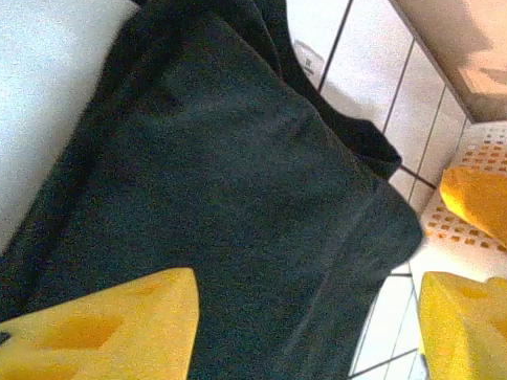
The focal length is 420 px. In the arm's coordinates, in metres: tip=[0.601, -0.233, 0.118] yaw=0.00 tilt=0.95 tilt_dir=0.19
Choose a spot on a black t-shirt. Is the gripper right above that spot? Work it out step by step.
Black t-shirt: pixel (220, 209)
Where the gripper would land: (98, 190)
Gap right in the image ≈ 0.046 m
Gap up in the image ≈ -0.023 m
Image right, in the arm's axes = (cos(yaw), sin(yaw)) = (cos(0.00), sin(0.00)) = (1.000, 0.000)
Image up, in the arm's axes = (-sin(yaw), cos(yaw)) = (0.000, 1.000)
Move = gap right × image right + gap up × image up = 0.046 × (1.000, 0.000) + (-0.023) × (0.000, 1.000) = (0.046, -0.023) m
Goal = tip + move = (0.601, -0.233) + (0.046, -0.023) = (0.647, -0.256) m
Distance to move = √(0.046² + (-0.023)²) = 0.051 m
Lined up (within 0.02 m)? 0.051 ≥ 0.02, so no
